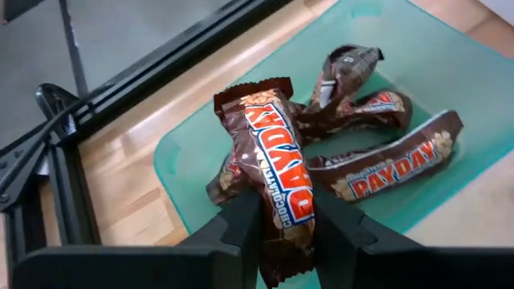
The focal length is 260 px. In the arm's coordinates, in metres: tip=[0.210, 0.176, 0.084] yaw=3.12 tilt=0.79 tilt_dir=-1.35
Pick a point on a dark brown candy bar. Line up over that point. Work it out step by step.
Dark brown candy bar: pixel (359, 173)
Where the gripper would land: (283, 192)
Gap right in the picture ≈ 0.040 m
Gap up in the picture ≈ 0.022 m
Picture right, in the arm's axes = (cos(yaw), sin(yaw)) = (cos(3.12), sin(3.12)) = (-1.000, 0.022)
Picture up, in the arm's axes = (-sin(yaw), cos(yaw)) = (-0.022, -1.000)
Move = gap right * picture right + gap up * picture up = 0.040 * (-1.000, 0.022) + 0.022 * (-0.022, -1.000) = (-0.040, -0.021) m
New position = tip + move = (0.210, 0.176) + (-0.040, -0.021) = (0.170, 0.155) m
Distance to move = sqrt((-0.040)^2 + (-0.021)^2) = 0.045 m
Already lined up (within 0.02 m)? 0.045 >= 0.02, so no
